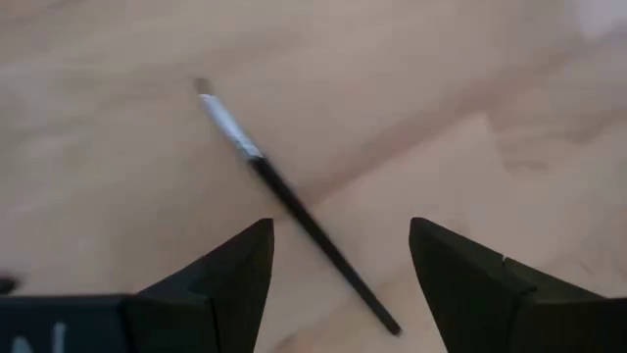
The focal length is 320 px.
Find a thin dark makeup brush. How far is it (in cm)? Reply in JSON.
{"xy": [284, 200], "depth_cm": 13.5}
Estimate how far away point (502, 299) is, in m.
0.062
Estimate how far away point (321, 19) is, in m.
0.135
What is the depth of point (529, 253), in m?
0.175
